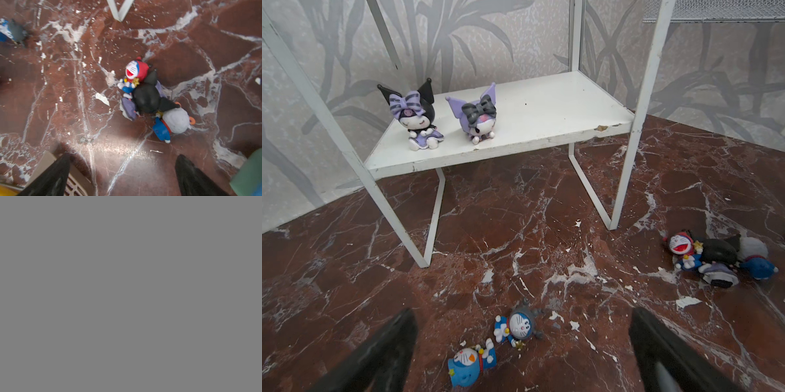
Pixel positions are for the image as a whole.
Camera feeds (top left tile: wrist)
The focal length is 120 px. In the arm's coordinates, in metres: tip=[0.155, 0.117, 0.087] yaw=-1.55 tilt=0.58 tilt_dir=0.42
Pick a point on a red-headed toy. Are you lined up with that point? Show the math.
Red-headed toy: at (136, 71)
Going straight down, the gripper lands at: (133, 132)
Offset right in the picture ≈ 0.009 m
Offset up in the picture ≈ 0.080 m
Picture right, in the arm's axes = (cos(yaw), sin(yaw)) = (cos(-1.55), sin(-1.55)) = (0.021, -1.000)
Picture up, in the arm's axes = (-sin(yaw), cos(yaw)) = (1.000, 0.021)
Move = offset right × picture right + offset up × picture up = 0.009 × (0.021, -1.000) + 0.080 × (1.000, 0.021) = (0.080, -0.007) m
Target = tip + move = (0.155, 0.117) + (0.080, -0.007) = (0.235, 0.110) m
Distance to move = √(0.080² + (-0.007)²) = 0.080 m
Lined up (within 0.02 m)? 0.080 ≥ 0.02, so no
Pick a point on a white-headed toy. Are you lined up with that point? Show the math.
White-headed toy: at (175, 120)
Going straight down, the gripper lands at: (133, 132)
Offset right in the picture ≈ 0.053 m
Offset up in the picture ≈ 0.023 m
Picture right, in the arm's axes = (cos(yaw), sin(yaw)) = (cos(-1.55), sin(-1.55)) = (0.021, -1.000)
Picture up, in the arm's axes = (-sin(yaw), cos(yaw)) = (1.000, 0.021)
Move = offset right × picture right + offset up × picture up = 0.053 × (0.021, -1.000) + 0.023 × (1.000, 0.021) = (0.024, -0.053) m
Target = tip + move = (0.155, 0.117) + (0.024, -0.053) = (0.179, 0.064) m
Distance to move = √(0.024² + (-0.053)²) = 0.058 m
Lined up (within 0.02 m)? 0.058 ≥ 0.02, so no
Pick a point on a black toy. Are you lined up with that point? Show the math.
Black toy: at (146, 95)
Going straight down, the gripper lands at: (133, 132)
Offset right in the picture ≈ 0.021 m
Offset up in the picture ≈ 0.050 m
Picture right, in the arm's axes = (cos(yaw), sin(yaw)) = (cos(-1.55), sin(-1.55)) = (0.021, -1.000)
Picture up, in the arm's axes = (-sin(yaw), cos(yaw)) = (1.000, 0.021)
Move = offset right × picture right + offset up × picture up = 0.021 × (0.021, -1.000) + 0.050 × (1.000, 0.021) = (0.050, -0.020) m
Target = tip + move = (0.155, 0.117) + (0.050, -0.020) = (0.205, 0.097) m
Distance to move = √(0.050² + (-0.020)²) = 0.054 m
Lined up (within 0.02 m)? 0.054 ≥ 0.02, so no
